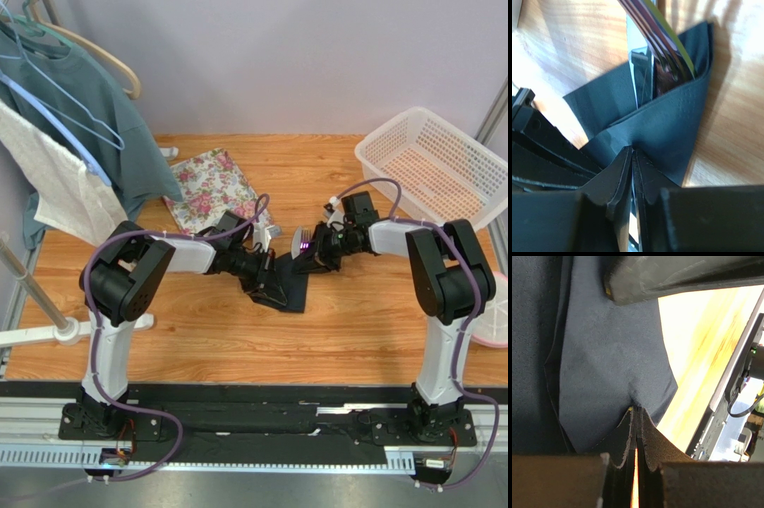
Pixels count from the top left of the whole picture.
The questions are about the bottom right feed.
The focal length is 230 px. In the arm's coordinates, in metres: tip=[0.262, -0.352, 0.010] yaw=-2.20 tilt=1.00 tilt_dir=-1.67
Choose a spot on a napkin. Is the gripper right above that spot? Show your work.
Napkin: pixel (610, 350)
Going straight down, the gripper lands at: (630, 410)
Offset right in the picture ≈ -0.023 m
Offset up in the picture ≈ 0.048 m
Picture right, in the arm's axes = (cos(yaw), sin(yaw)) = (cos(-2.20), sin(-2.20)) = (-0.589, -0.808)
Picture up, in the arm's axes = (-sin(yaw), cos(yaw)) = (0.808, -0.589)
Move = offset right · picture right + offset up · picture up = -0.023 · (-0.589, -0.808) + 0.048 · (0.808, -0.589) = (0.052, -0.010) m
Goal = tip + move = (0.262, -0.352) + (0.052, -0.010) = (0.314, -0.362) m
Distance to move = √(0.052² + (-0.010)²) = 0.053 m
Lined up (within 0.02 m)? 0.053 ≥ 0.02, so no
